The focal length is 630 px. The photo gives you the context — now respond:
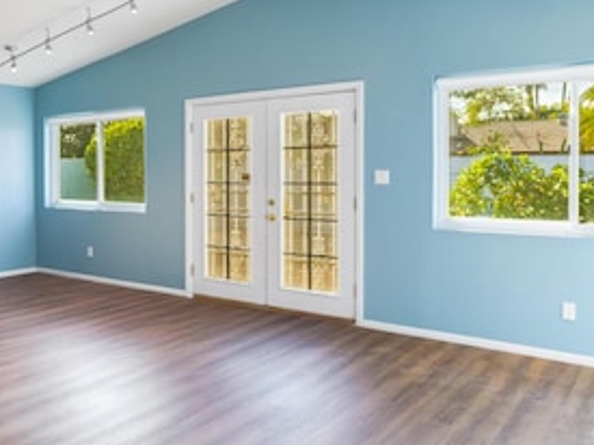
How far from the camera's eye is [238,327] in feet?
18.4

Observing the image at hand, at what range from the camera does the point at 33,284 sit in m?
7.17

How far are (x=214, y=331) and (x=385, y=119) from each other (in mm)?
2311

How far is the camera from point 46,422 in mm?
3330

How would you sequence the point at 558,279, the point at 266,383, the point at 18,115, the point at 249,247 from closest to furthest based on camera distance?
the point at 266,383, the point at 558,279, the point at 249,247, the point at 18,115

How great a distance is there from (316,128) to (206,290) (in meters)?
2.10

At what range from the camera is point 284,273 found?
20.4ft

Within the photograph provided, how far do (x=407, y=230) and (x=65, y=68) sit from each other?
4.50 m

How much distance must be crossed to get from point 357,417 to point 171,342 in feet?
6.17

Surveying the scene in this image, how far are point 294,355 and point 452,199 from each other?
184 cm

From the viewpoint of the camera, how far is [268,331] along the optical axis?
5.50 meters

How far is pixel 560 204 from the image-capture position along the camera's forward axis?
201 inches

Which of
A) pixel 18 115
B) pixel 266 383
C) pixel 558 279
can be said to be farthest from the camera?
pixel 18 115

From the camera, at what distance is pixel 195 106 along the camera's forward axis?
6604 mm

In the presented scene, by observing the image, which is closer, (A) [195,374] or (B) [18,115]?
(A) [195,374]

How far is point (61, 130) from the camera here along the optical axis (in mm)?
7836

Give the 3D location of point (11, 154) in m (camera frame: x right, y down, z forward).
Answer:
(-3.68, -0.87, 7.59)

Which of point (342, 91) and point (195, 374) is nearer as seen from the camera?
point (195, 374)

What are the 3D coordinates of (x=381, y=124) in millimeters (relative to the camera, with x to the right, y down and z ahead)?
(675, -847, 5555)

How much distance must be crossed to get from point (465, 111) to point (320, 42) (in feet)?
4.62

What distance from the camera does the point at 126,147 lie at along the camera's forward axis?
7.28 metres

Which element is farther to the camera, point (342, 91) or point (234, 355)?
point (342, 91)

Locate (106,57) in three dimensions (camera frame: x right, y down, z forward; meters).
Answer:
(-2.26, -1.96, 7.10)
